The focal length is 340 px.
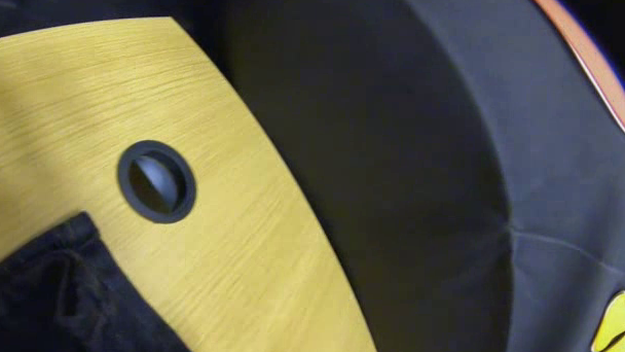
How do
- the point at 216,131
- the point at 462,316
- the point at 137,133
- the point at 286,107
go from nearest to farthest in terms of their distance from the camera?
the point at 137,133 < the point at 216,131 < the point at 286,107 < the point at 462,316

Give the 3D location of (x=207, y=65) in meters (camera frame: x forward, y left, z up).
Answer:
(0.270, 0.082, 0.115)

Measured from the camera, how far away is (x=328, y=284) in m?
0.303

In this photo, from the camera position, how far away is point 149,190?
0.162 metres

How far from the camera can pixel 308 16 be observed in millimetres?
234

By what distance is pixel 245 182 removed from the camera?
0.242 metres

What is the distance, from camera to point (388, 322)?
1.184 ft

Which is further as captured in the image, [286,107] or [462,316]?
[462,316]

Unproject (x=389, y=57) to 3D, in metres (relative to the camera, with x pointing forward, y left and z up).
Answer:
(0.232, -0.065, 0.102)

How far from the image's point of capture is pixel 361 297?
353mm

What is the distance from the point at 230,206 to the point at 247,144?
0.071 metres

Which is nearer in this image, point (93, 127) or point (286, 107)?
point (93, 127)

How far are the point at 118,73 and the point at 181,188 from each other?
0.321 feet

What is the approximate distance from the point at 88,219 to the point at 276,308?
0.503 feet

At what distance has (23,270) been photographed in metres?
0.083

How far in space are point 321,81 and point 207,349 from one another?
0.231m

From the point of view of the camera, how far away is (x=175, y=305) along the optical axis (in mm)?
145

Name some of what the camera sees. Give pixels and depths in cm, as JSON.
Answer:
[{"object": "grommet", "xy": [156, 181], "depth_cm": 16.9}]
